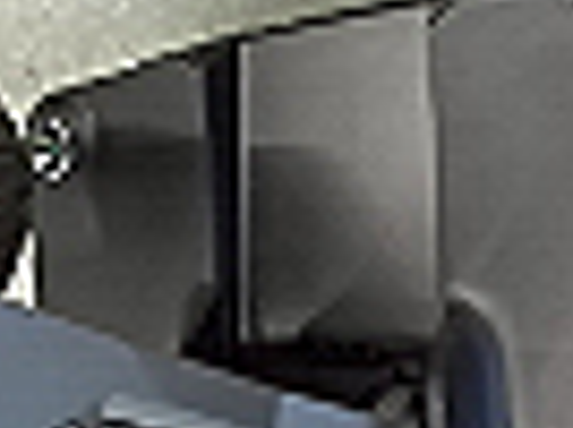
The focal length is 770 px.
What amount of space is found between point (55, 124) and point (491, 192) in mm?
393

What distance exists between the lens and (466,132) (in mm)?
465

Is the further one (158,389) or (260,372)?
(260,372)

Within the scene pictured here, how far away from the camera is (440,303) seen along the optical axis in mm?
517

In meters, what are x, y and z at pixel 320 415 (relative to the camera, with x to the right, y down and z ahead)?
(0.019, 0.109, 0.427)

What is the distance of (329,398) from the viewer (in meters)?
0.51

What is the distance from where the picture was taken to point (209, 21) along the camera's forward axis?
89.4 cm

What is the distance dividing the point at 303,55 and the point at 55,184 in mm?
257

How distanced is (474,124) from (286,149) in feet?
0.58

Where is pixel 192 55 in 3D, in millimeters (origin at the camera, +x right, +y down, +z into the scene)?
(-75, -127, 615)

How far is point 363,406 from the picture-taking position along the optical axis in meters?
0.48

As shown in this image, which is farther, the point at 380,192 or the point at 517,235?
the point at 380,192

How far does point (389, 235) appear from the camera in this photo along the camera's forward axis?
54.7cm

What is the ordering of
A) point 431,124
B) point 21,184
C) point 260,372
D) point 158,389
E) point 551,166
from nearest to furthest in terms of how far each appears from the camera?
1. point 158,389
2. point 551,166
3. point 21,184
4. point 431,124
5. point 260,372

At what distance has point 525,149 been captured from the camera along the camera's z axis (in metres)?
0.44

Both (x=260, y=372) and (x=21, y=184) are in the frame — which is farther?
(x=260, y=372)

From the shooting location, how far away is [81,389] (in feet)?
1.00

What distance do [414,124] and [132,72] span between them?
0.24m

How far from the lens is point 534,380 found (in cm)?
45.0

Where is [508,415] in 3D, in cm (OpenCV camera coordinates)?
(13.1, 11.8, 45.9)

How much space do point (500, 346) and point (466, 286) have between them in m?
0.04

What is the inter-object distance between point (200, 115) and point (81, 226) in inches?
6.38

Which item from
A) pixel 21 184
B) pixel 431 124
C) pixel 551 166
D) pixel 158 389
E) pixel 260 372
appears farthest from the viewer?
pixel 260 372
